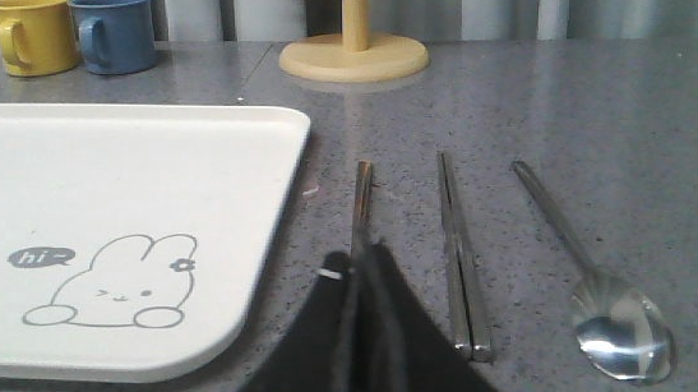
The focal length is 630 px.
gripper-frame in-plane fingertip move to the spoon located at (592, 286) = 10.4 centimeters to the right, 9.4 centimeters down
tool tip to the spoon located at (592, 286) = 19.7 centimeters
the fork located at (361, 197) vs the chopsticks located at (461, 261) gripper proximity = the chopsticks
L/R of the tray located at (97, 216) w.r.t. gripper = left
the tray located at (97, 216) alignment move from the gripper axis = 14.1 centimeters to the left, 9.7 centimeters down
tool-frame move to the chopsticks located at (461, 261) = 4.9 centimeters to the right, 9.4 centimeters down, 15.8 centimeters forward
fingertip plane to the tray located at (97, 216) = 20.6 centimeters
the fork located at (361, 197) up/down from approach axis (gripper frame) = 9.4 centimeters down
